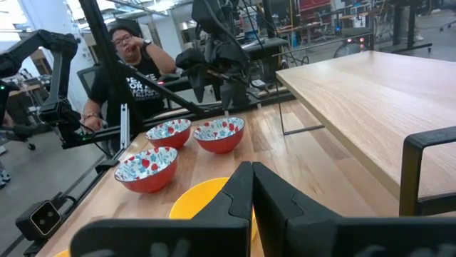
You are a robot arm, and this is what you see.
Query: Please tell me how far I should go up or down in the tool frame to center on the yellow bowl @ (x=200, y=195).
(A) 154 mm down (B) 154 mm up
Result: (A) 154 mm down
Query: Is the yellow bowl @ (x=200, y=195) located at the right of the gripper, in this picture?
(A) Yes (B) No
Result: (B) No
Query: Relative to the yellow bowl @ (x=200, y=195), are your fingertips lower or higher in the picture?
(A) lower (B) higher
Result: (B) higher
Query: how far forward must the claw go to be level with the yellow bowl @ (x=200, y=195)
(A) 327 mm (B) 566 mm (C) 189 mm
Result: (C) 189 mm
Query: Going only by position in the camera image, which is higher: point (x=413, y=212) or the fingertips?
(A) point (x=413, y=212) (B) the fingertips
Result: (B) the fingertips
